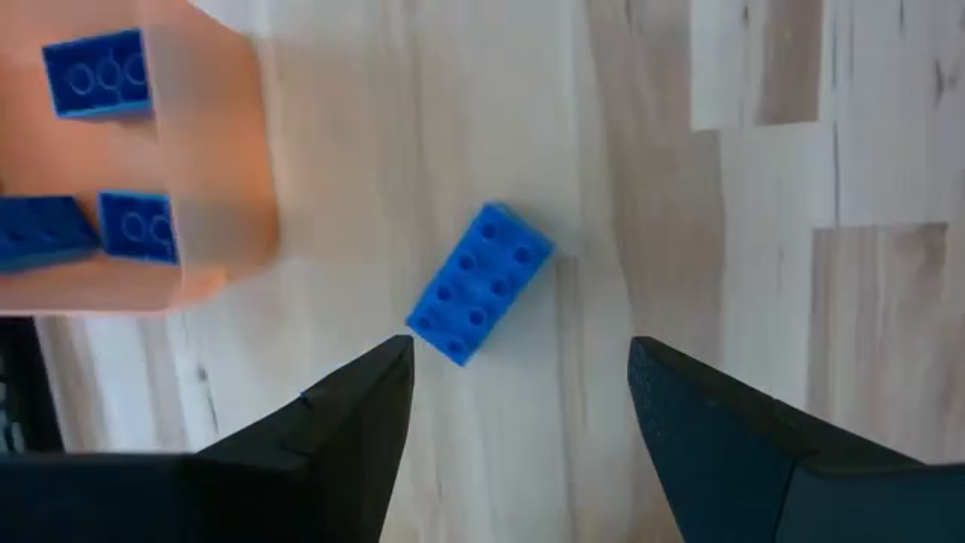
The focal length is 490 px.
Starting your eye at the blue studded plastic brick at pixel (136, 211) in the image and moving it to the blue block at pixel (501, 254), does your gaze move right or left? Right
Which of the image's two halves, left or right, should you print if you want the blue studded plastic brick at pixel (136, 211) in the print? Left
